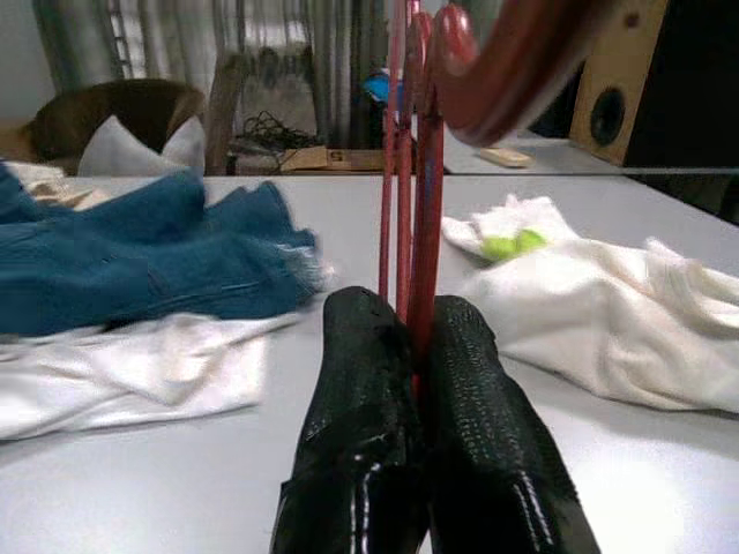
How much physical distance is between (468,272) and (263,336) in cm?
22.3

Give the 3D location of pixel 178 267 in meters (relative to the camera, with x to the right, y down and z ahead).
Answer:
(-0.143, -0.005, 0.363)

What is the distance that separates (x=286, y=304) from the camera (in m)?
0.391

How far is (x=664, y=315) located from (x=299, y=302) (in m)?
0.272

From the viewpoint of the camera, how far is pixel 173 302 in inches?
13.89

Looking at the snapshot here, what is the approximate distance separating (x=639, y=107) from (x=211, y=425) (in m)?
0.879

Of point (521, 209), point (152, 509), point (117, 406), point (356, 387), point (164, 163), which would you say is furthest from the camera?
point (164, 163)

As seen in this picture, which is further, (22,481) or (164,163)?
(164,163)

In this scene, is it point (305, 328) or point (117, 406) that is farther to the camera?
point (305, 328)

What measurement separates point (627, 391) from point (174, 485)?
0.288 meters

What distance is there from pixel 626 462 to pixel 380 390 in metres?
0.275

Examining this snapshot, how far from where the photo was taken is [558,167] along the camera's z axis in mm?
866

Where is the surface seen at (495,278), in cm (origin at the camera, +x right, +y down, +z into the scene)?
(9.8, 0.4, 34.8)

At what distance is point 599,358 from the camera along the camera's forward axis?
322 millimetres

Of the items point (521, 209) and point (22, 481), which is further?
point (521, 209)

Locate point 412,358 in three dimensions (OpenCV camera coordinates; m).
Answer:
(0.008, 0.014, 0.075)

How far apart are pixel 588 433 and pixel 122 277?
0.332m

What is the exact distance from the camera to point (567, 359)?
332 millimetres

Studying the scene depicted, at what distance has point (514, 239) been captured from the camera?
508mm

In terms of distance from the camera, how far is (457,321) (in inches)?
3.04

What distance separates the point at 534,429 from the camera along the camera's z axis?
0.061m

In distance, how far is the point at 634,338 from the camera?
12.35 inches

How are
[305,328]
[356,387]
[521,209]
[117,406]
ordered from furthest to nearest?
[521,209]
[305,328]
[117,406]
[356,387]
